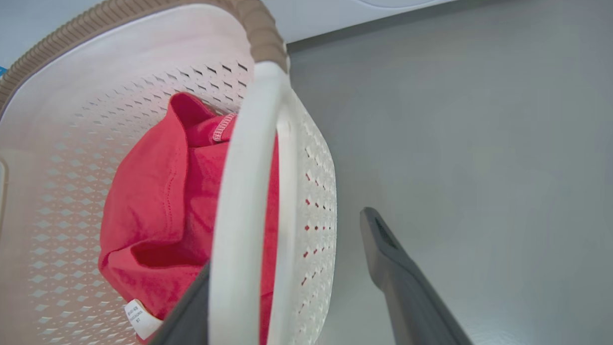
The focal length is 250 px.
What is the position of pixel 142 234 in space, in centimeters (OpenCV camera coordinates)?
(-10.9, 4.2, 16.0)

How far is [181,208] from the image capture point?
0.15 m

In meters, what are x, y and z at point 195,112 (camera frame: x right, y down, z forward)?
(-0.078, -0.042, 0.170)

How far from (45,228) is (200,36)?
0.20 metres

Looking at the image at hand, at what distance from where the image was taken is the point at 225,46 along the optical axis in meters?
0.13

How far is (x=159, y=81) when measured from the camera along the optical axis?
16.2cm

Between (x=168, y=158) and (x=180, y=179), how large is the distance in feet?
0.07

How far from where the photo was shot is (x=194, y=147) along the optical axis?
0.16 meters

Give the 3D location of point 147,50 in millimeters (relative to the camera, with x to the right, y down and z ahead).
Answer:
(-93, -72, 140)

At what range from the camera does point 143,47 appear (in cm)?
13.8

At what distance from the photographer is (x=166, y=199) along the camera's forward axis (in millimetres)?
157

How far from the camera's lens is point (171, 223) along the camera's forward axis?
0.15m

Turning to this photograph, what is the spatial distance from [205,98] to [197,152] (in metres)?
0.04

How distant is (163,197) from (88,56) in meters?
0.10

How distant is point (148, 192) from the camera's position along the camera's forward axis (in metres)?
0.16

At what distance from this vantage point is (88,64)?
14.5cm

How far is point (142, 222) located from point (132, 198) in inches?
0.83
